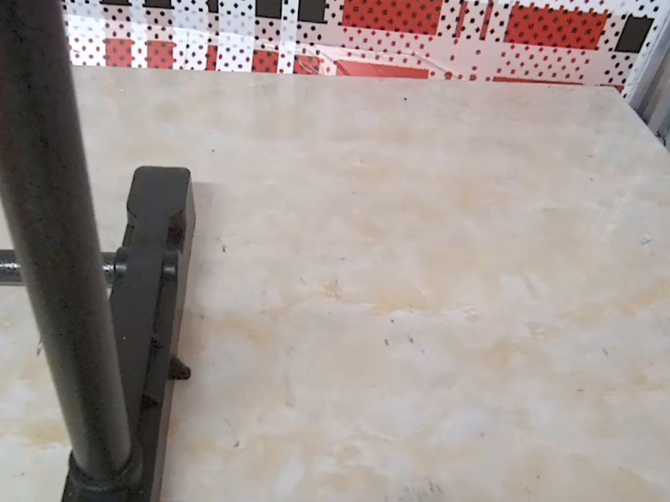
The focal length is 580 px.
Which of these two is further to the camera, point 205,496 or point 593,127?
point 593,127

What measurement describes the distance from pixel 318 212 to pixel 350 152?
6.3 cm

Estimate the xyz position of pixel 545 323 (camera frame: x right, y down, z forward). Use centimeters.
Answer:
(9.3, 3.2, 26.9)

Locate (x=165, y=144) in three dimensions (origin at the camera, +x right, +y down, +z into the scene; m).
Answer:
(-0.101, -0.057, 0.342)

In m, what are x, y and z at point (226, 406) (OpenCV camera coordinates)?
(-0.042, 0.055, 0.210)

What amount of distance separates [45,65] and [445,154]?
30.0 cm

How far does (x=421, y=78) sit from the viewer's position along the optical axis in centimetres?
46.1

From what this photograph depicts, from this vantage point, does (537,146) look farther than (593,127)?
No

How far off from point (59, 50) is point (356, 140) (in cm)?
28.3

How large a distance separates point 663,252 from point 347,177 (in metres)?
0.167

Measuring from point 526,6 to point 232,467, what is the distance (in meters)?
0.373

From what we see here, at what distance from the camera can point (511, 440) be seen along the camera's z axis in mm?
218

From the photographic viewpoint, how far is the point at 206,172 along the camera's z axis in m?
0.324

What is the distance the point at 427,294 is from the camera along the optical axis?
0.273 m

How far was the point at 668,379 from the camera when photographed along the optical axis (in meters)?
0.253

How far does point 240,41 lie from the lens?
44.7 cm

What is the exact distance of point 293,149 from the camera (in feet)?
1.160

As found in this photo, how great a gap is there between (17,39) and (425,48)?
0.396 metres

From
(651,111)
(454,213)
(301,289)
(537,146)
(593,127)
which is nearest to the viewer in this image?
(301,289)

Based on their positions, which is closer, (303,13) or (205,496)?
(205,496)

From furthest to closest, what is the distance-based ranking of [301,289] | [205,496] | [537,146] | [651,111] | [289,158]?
[651,111] > [537,146] > [289,158] > [301,289] > [205,496]

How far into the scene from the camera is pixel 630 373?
0.253 meters

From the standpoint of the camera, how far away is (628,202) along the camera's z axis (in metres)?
0.353
